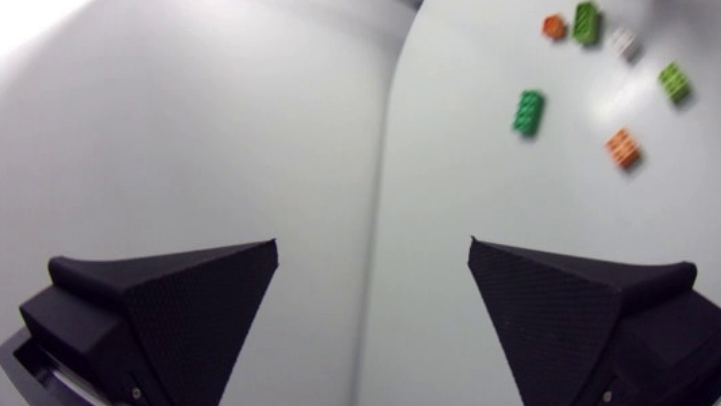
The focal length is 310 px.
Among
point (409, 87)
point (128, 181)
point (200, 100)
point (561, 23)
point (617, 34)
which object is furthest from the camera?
point (409, 87)

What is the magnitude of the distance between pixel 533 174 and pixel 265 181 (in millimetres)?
562

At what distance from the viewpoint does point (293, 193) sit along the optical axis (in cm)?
71.7

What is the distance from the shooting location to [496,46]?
0.49 m

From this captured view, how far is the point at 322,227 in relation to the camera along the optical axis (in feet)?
2.36

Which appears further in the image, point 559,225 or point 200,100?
point 200,100

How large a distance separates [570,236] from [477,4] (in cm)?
59.2

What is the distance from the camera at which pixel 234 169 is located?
665 mm

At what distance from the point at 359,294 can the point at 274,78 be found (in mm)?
631

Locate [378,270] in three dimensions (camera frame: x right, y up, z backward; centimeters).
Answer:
(4.1, -15.4, -68.7)

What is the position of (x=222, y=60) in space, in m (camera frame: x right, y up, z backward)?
(-0.404, 0.398, -0.747)

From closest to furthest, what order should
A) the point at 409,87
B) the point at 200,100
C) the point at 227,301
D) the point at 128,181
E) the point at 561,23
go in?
the point at 227,301 < the point at 561,23 < the point at 128,181 < the point at 200,100 < the point at 409,87

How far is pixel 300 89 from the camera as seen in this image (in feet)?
2.76

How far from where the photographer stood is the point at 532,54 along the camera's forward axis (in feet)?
1.28

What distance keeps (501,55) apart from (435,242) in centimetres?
35.9

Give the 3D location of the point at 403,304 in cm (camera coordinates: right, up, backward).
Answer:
(7.8, -19.2, -55.3)

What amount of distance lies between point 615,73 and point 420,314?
0.47m

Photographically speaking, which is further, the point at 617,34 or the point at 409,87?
the point at 409,87

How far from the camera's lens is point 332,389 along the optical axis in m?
0.58

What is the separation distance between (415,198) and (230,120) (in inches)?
19.15

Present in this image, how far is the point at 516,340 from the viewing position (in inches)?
3.07

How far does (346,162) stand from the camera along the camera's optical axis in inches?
32.36
